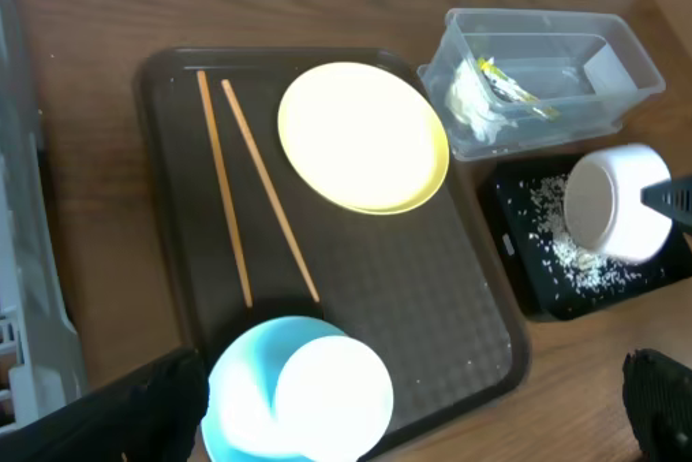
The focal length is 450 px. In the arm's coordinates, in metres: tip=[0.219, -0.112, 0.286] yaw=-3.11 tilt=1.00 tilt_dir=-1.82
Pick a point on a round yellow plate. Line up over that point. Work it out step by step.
Round yellow plate: at (362, 134)
Where the gripper would land: (269, 421)
Gap right in the picture ≈ 0.062 m
Gap up in the picture ≈ 0.286 m
Picture right, in the arm's axes = (cos(yaw), sin(yaw)) = (cos(-3.11), sin(-3.11)) = (-1.000, -0.032)
Picture up, in the arm's axes = (-sin(yaw), cos(yaw)) = (0.032, -1.000)
Move = gap right × picture right + gap up × picture up = 0.062 × (-1.000, -0.032) + 0.286 × (0.032, -1.000) = (-0.053, -0.288) m
New position = tip + move = (0.219, -0.112) + (-0.053, -0.288) = (0.166, -0.400) m
Length of the move = √((-0.053)² + (-0.288)²) = 0.293 m
Lined up before the move (within 0.02 m)? 0.293 ≥ 0.02, so no
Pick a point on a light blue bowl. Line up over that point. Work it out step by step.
Light blue bowl: at (238, 425)
Where the gripper would land: (269, 421)
Gap right in the picture ≈ -0.013 m
Gap up in the picture ≈ -0.002 m
Picture right, in the arm's axes = (cos(yaw), sin(yaw)) = (cos(-3.11), sin(-3.11)) = (-1.000, -0.032)
Picture up, in the arm's axes = (-sin(yaw), cos(yaw)) = (0.032, -1.000)
Move = gap right × picture right + gap up × picture up = -0.013 × (-1.000, -0.032) + (-0.002) × (0.032, -1.000) = (0.013, 0.002) m
New position = tip + move = (0.219, -0.112) + (0.013, 0.002) = (0.232, -0.110) m
Length of the move = √(0.013² + 0.002²) = 0.013 m
Lined up before the move (within 0.02 m)? 0.013 < 0.02, so yes
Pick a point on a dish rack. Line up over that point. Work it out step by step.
Dish rack: at (29, 368)
Where the gripper would land: (269, 421)
Gap right in the picture ≈ -0.122 m
Gap up in the picture ≈ 0.018 m
Picture right, in the arm's axes = (cos(yaw), sin(yaw)) = (cos(-3.11), sin(-3.11)) = (-1.000, -0.032)
Picture up, in the arm's axes = (-sin(yaw), cos(yaw)) = (0.032, -1.000)
Move = gap right × picture right + gap up × picture up = -0.122 × (-1.000, -0.032) + 0.018 × (0.032, -1.000) = (0.123, -0.014) m
New position = tip + move = (0.219, -0.112) + (0.123, -0.014) = (0.342, -0.126) m
Length of the move = √(0.123² + (-0.014)²) = 0.124 m
Lined up before the move (within 0.02 m)? 0.124 ≥ 0.02, so no
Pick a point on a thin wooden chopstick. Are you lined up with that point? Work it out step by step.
Thin wooden chopstick: at (225, 84)
Where the gripper would land: (269, 421)
Gap right in the picture ≈ -0.081 m
Gap up in the picture ≈ 0.306 m
Picture right, in the arm's axes = (cos(yaw), sin(yaw)) = (cos(-3.11), sin(-3.11)) = (-1.000, -0.032)
Picture up, in the arm's axes = (-sin(yaw), cos(yaw)) = (0.032, -1.000)
Move = gap right × picture right + gap up × picture up = -0.081 × (-1.000, -0.032) + 0.306 × (0.032, -1.000) = (0.091, -0.303) m
New position = tip + move = (0.219, -0.112) + (0.091, -0.303) = (0.310, -0.415) m
Length of the move = √(0.091² + (-0.303)²) = 0.316 m
Lined up (within 0.02 m)? 0.316 ≥ 0.02, so no
